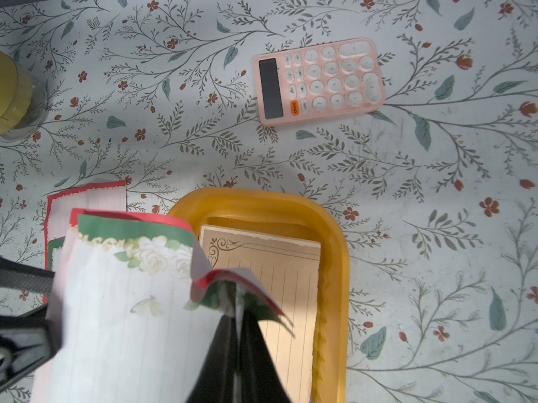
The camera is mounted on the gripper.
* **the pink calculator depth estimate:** 265 millimetres
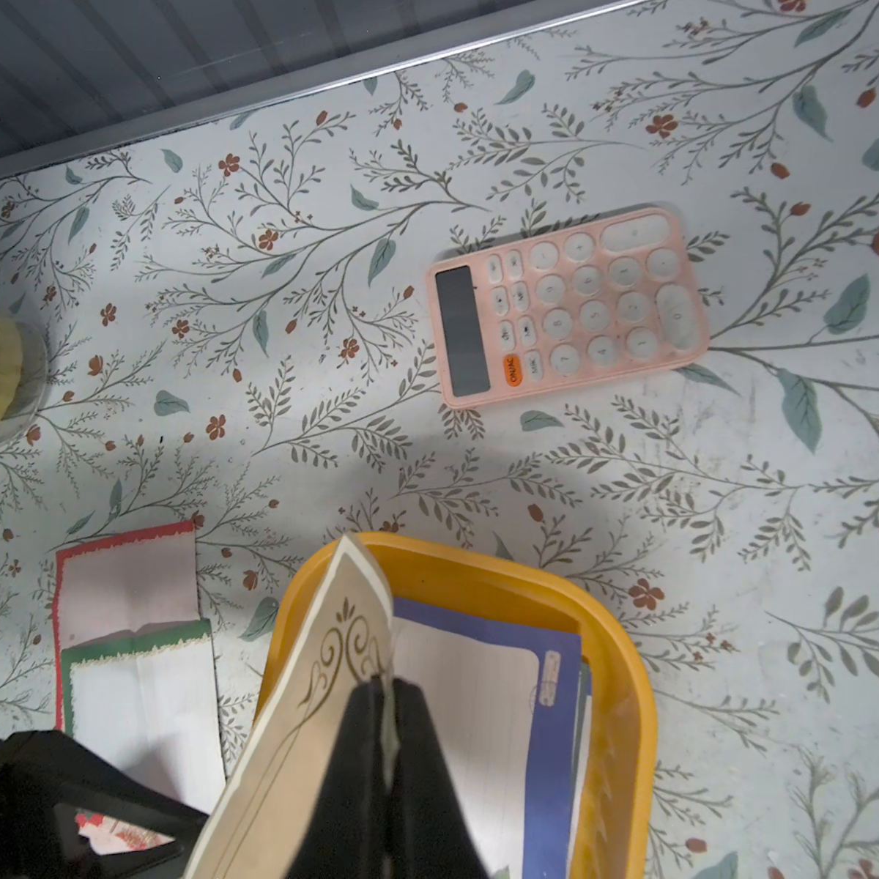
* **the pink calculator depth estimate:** 277 millimetres
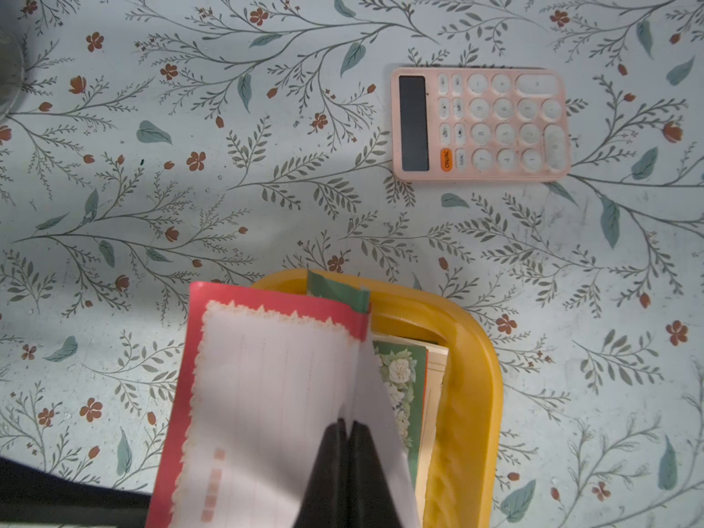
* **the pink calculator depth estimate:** 244 millimetres
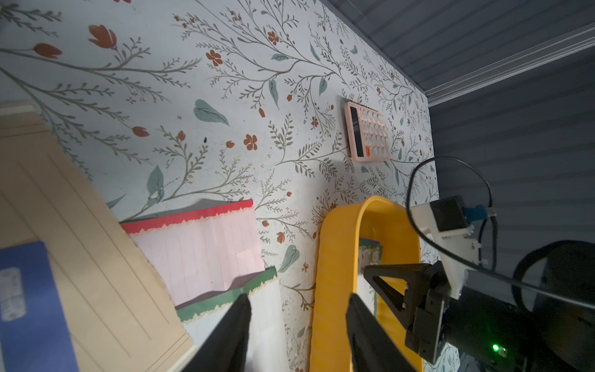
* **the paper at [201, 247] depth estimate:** 168 millimetres
